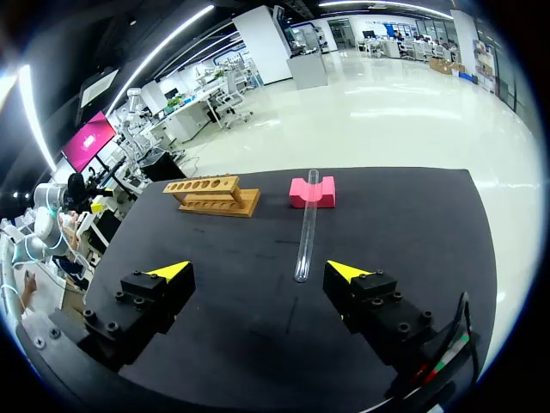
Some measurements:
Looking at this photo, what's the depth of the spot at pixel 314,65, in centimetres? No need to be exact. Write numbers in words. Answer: two hundred seventy centimetres
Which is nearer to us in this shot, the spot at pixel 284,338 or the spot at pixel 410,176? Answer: the spot at pixel 284,338
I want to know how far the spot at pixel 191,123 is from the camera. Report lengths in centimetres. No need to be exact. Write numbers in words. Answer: three hundred fifty-four centimetres
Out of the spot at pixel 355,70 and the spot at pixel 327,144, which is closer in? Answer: the spot at pixel 327,144
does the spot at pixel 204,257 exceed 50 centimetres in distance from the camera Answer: no
